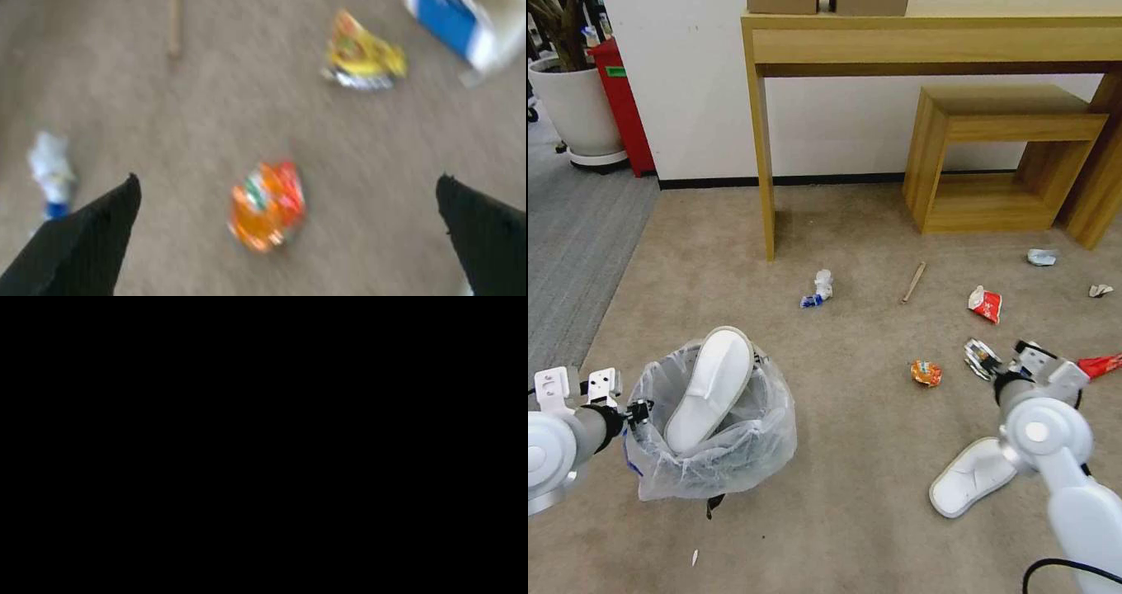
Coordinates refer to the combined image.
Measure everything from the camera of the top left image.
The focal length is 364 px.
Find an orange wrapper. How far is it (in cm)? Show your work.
Pixel: (267, 205)
Endpoints: (230, 207), (304, 207)
Span in the image = 304 − 230 = 74 px
Physical span ≈ 9.0 cm
Distance = focal length × physical span / span in the image = 364 × 9.0 / 74 = 44.3 cm
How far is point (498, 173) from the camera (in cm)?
35.7
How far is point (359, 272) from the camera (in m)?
0.397
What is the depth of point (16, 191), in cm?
77.6
